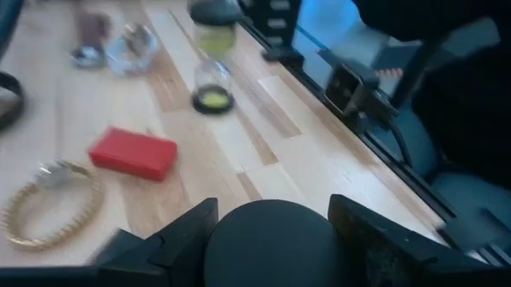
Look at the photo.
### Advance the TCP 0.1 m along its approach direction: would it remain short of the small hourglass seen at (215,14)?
yes

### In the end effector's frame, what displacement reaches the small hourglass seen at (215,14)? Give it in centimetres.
The fingertips will meet the small hourglass seen at (215,14) after a gripper-frame move of 4.0 cm to the left, 8.9 cm up and 16.0 cm forward.

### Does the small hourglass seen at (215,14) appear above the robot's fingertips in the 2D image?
Yes.

